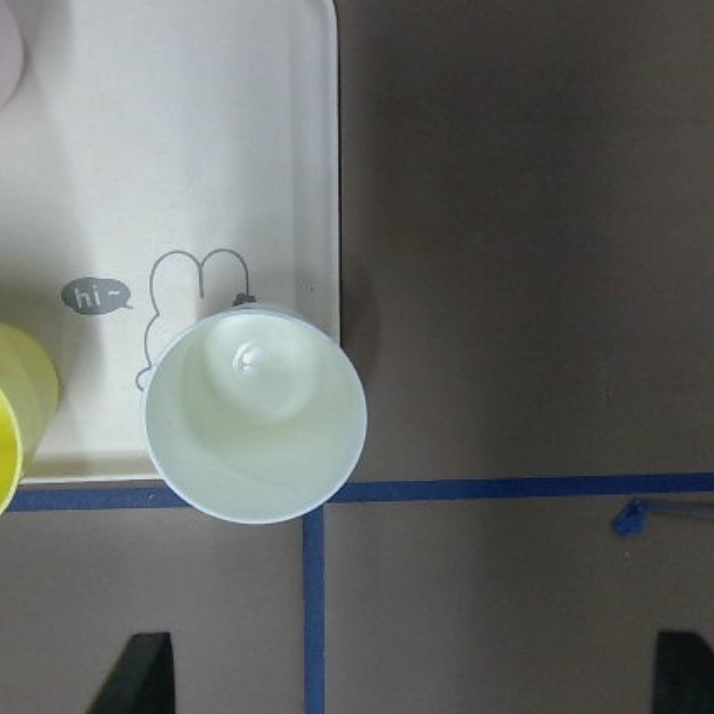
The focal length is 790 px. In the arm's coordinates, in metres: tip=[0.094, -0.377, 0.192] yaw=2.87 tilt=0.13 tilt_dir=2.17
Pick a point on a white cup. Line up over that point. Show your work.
White cup: pixel (255, 403)
Going straight down, the gripper lands at: (364, 464)
Error right in the picture ~ -0.040 m
Error up in the picture ~ 0.003 m
Picture right, in the arm's axes = (cos(yaw), sin(yaw)) = (cos(2.87), sin(2.87)) = (-0.963, 0.268)
Picture up, in the arm's axes = (-sin(yaw), cos(yaw)) = (-0.268, -0.963)
Move = error right * picture right + error up * picture up = -0.040 * (-0.963, 0.268) + 0.003 * (-0.268, -0.963) = (0.038, -0.014) m
Goal = tip + move = (0.094, -0.377) + (0.038, -0.014) = (0.132, -0.391) m
Distance to move = sqrt(0.038**2 + (-0.014)**2) = 0.040 m
Lined up to begin with (within 0.02 m)? 0.040 >= 0.02, so no
